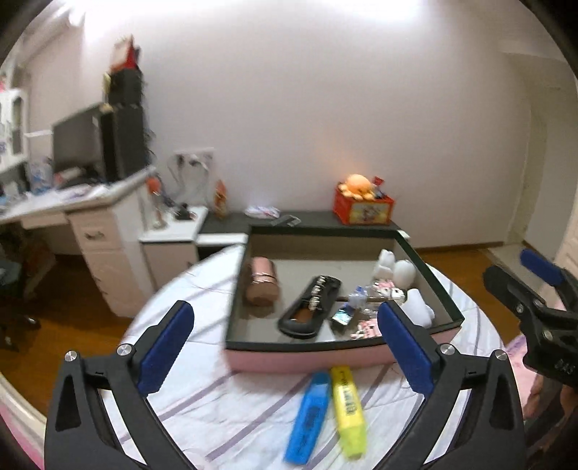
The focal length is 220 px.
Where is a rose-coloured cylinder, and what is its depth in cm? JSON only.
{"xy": [262, 286], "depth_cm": 26.9}
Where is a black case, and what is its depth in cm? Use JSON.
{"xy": [311, 307], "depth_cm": 22.3}
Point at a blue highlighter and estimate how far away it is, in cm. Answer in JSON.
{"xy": [311, 416], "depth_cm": 15.0}
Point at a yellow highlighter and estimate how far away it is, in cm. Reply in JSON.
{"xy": [349, 409], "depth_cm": 15.4}
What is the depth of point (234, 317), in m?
0.221
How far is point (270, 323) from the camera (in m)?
0.262
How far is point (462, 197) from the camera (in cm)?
149.1
